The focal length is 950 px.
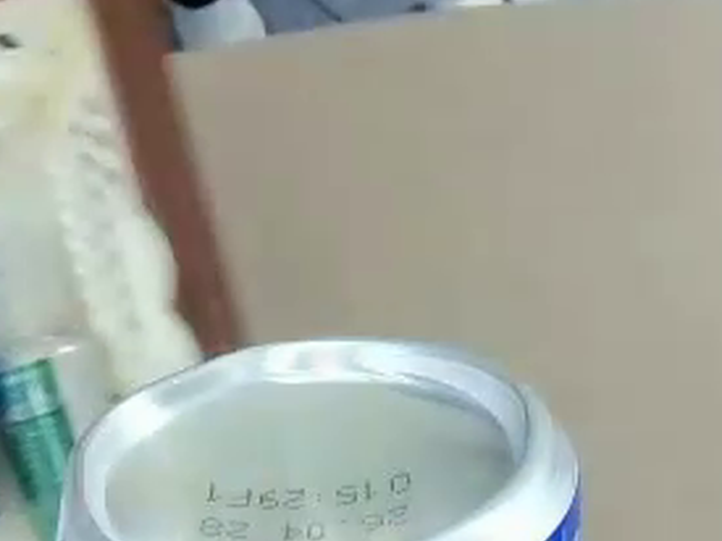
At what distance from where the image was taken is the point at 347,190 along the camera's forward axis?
0.48 meters

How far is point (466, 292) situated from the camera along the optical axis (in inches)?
19.54

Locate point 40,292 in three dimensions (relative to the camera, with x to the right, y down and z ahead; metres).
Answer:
(-0.141, 0.008, 0.404)

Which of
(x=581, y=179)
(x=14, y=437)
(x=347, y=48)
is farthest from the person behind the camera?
(x=581, y=179)

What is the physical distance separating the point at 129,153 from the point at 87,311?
0.19 m

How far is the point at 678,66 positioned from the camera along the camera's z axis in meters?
0.57

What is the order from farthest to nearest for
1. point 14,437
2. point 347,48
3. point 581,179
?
point 581,179
point 347,48
point 14,437

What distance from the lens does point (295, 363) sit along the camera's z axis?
109mm

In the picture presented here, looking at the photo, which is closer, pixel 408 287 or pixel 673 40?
pixel 408 287

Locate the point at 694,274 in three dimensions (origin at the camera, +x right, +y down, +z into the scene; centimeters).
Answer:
(20.4, -0.1, 56.0)

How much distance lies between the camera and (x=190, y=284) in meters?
0.23

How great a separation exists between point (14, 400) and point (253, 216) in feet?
0.49

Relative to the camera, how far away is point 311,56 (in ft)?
1.55

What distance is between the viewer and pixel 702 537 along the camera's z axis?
55.1 cm

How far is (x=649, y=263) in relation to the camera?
0.55m

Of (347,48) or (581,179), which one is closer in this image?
(347,48)

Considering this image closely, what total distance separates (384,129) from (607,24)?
168 millimetres

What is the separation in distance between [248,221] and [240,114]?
0.05 meters

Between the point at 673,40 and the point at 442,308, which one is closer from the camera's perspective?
the point at 442,308

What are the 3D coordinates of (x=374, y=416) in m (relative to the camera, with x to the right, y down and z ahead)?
(0.001, 0.015, 0.100)

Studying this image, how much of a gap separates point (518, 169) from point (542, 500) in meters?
0.44

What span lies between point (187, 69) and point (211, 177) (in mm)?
54

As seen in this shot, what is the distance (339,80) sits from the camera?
478 millimetres
